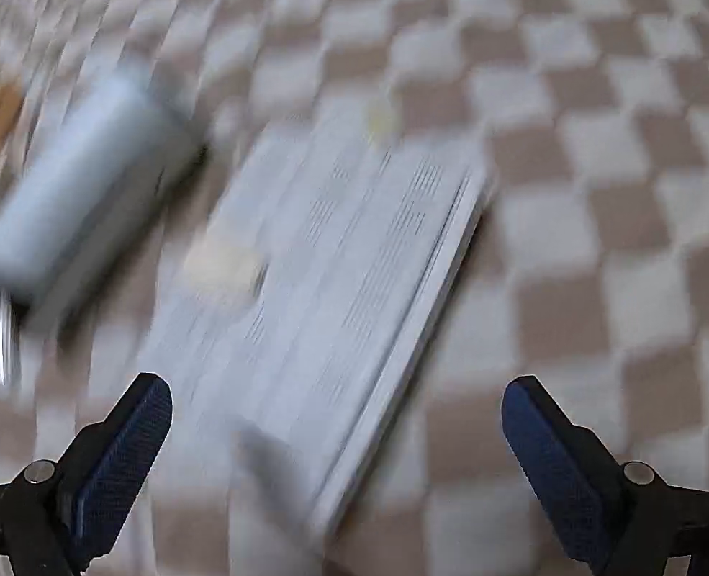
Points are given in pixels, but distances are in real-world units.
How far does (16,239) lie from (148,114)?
0.085 metres

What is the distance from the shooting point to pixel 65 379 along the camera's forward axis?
18.3 centimetres

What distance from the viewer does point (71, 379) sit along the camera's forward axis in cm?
18.2

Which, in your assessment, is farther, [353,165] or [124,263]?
[124,263]

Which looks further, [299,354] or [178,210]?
[178,210]

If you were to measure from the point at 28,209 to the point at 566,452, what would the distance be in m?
0.215

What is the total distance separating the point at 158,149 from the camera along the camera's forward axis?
190 mm

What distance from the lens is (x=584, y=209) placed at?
16.5 centimetres

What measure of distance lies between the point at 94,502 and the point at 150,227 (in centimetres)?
15.9

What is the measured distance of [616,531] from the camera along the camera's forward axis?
60 millimetres

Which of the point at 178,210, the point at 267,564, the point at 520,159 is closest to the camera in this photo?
the point at 267,564

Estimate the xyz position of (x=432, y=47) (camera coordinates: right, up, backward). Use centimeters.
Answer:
(4.2, 12.4, -20.4)

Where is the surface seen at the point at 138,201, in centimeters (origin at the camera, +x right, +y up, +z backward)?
(-10.4, 4.0, -19.3)

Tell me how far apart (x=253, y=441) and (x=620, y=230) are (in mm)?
169

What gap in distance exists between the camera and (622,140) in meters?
0.170

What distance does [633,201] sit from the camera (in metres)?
0.161

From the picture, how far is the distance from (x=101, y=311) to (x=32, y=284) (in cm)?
3.8

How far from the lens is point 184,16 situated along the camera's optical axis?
25.0cm

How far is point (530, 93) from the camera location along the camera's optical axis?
0.609ft

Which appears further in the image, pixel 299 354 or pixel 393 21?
pixel 393 21

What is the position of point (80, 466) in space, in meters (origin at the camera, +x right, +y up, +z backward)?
(-0.052, -0.036, -0.069)

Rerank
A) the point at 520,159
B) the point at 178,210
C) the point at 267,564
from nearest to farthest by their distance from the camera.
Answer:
the point at 267,564
the point at 520,159
the point at 178,210

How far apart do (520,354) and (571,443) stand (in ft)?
0.250
